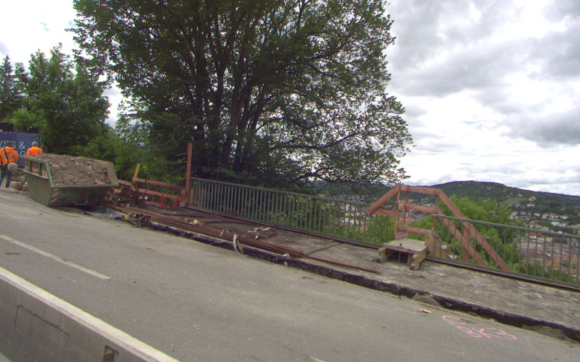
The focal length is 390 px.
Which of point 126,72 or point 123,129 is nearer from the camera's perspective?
point 126,72

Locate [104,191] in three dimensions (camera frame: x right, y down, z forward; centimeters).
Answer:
(-551, 32, 1134)

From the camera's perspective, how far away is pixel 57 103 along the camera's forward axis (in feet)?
81.7

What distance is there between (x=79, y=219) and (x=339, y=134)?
10473 mm

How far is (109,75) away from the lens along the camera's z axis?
62.8ft

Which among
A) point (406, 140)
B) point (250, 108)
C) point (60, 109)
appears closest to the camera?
point (406, 140)

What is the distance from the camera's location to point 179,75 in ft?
45.3

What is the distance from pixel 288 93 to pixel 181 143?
5.92 m

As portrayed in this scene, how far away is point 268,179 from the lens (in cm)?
1502

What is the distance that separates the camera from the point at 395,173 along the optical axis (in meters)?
17.4

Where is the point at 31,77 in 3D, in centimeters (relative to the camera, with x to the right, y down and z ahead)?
(-1884, -727, 2748)

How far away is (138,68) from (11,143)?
9.20m

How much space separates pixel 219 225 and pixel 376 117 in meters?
9.63

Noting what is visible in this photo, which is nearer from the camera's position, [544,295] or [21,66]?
[544,295]

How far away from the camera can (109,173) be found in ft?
38.8

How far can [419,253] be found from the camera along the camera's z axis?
825 cm

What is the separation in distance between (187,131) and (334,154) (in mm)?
7308

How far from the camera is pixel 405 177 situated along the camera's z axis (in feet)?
57.0

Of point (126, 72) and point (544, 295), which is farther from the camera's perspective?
point (126, 72)

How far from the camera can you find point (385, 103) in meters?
16.4

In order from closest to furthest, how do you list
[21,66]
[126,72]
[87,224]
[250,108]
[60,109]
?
[87,224] → [250,108] → [126,72] → [21,66] → [60,109]

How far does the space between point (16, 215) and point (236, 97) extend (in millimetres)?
8268

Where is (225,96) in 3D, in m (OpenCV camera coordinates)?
(-2.90, -3.65, 17.27)
